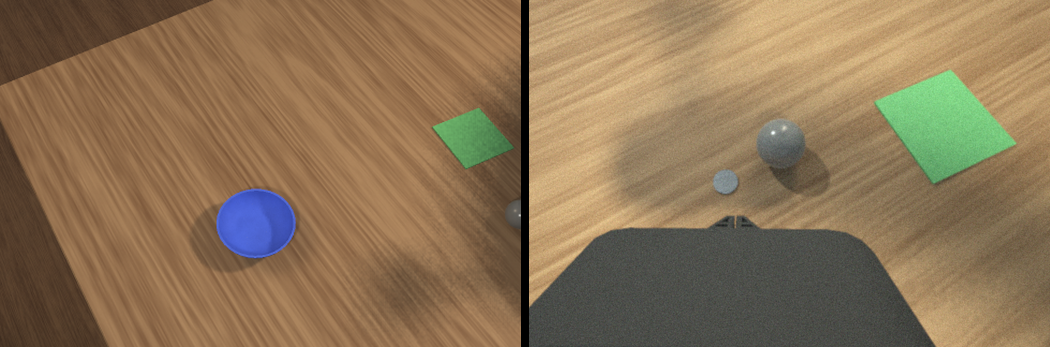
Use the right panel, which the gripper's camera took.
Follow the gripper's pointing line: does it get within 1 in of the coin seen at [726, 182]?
yes
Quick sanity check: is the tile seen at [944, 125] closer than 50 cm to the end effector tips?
yes
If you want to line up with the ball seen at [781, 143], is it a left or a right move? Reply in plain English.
With respect to the fingers, the ball seen at [781, 143] is located on the right.
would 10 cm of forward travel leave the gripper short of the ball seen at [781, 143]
no
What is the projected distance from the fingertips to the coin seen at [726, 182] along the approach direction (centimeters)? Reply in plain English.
The coin seen at [726, 182] lies ahead of the gripper tips, along the gripper axis, by 7.9 cm.
